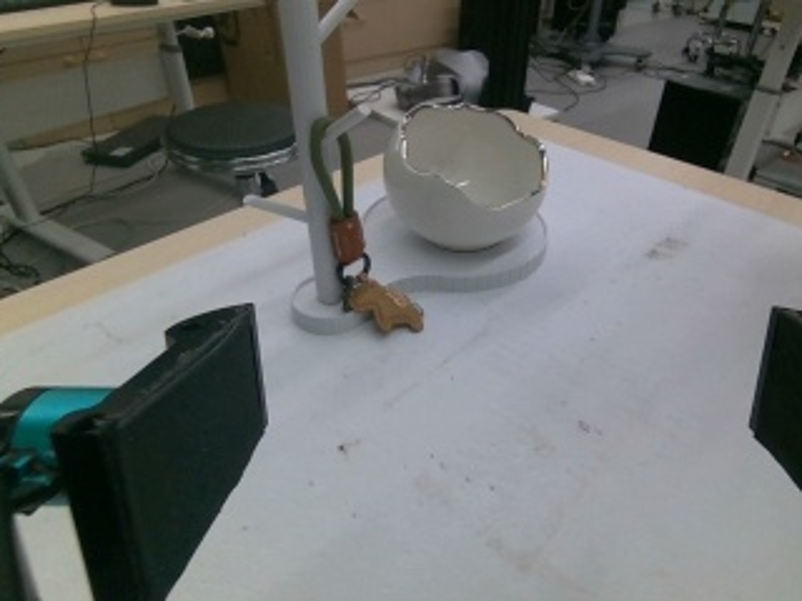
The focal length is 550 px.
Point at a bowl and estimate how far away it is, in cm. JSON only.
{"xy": [467, 169], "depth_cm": 49.1}
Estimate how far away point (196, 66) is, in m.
2.32
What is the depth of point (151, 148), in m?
2.11
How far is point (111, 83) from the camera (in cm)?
169.2
